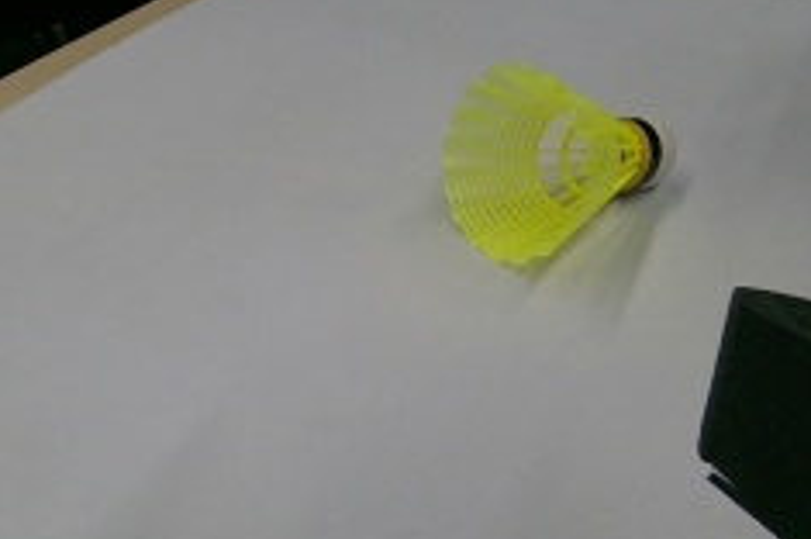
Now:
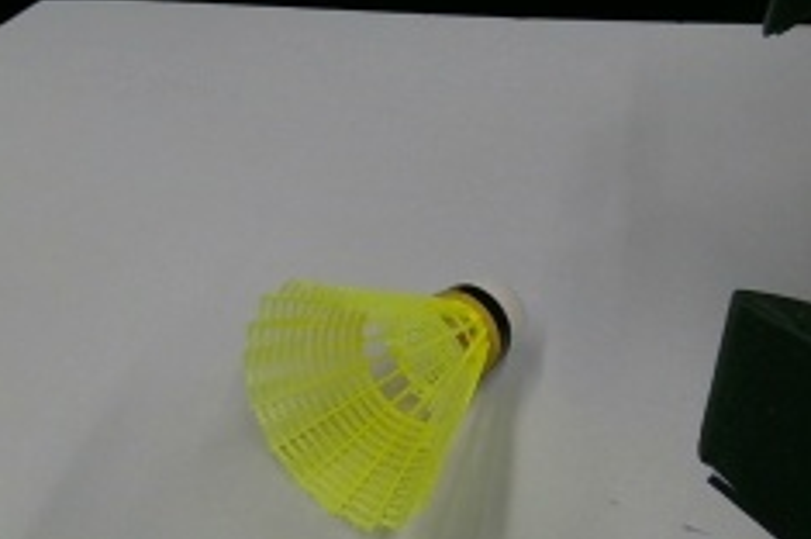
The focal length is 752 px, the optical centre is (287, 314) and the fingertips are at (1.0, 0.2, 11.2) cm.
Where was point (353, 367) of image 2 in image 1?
[528, 170]
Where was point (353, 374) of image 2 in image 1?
[526, 175]
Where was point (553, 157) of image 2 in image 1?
[728, 71]
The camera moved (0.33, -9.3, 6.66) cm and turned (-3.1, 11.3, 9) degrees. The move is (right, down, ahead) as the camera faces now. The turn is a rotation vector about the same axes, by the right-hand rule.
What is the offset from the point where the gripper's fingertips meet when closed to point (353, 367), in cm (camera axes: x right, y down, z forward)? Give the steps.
In image 1: (528, 170)
Lens distortion: small
With the camera's turn undone = (528, 170) rotated by (3.1, -11.3, -9) degrees = (347, 110)
Shift in y = 110 − 367 = -257 px
Pixels from centre = 110 − 314 = -204 px
Depth = (focal length × move down − pixels from centre × move ahead) / shift = (752 × (-9.3) − (-204) × 6.66) / (-257) = (-6993.6 − (-1358.64)) / (-257) = -5634.96 / (-257) = 21.9 cm
Right of the camera = (x − centre x) × depth / focal length = (353 − 287) × 21.9 / 752 = 1.9 cm
Down from the camera = (y − centre y) × depth / focal length = (367 − 314) × 21.9 / 752 = 1.5 cm
Offset = (right, down, depth) − fingertips = (1.9, 1.5, 21.9) − (1.0, 0.2, 11.2) = (0.9, 1.3, 10.7) cm
Would the fingertips close on that exact spot? no
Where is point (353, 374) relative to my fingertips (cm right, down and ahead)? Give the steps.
In image 1: (526, 175)
Lens distortion: small
With the camera's turn undone = (526, 175) rotated by (3.1, -11.3, -9) degrees = (346, 115)
Shift in y = 115 − 374 = -259 px
Pixels from centre = 115 − 314 = -199 px
Depth = (focal length × move down − pixels from centre × move ahead) / shift = (752 × (-9.3) − (-199) × 6.66) / (-259) = (-6993.6 − (-1325.34)) / (-259) = -5668.26 / (-259) = 21.9 cm
Right of the camera = (x − centre x) × depth / focal length = (353 − 287) × 21.9 / 752 = 1.9 cm
Down from the camera = (y − centre y) × depth / focal length = (374 − 314) × 21.9 / 752 = 1.7 cm
Offset = (right, down, depth) − fingertips = (1.9, 1.7, 21.9) − (1.0, 0.2, 11.2) = (0.9, 1.5, 10.7) cm
Would the fingertips close on that exact spot? no
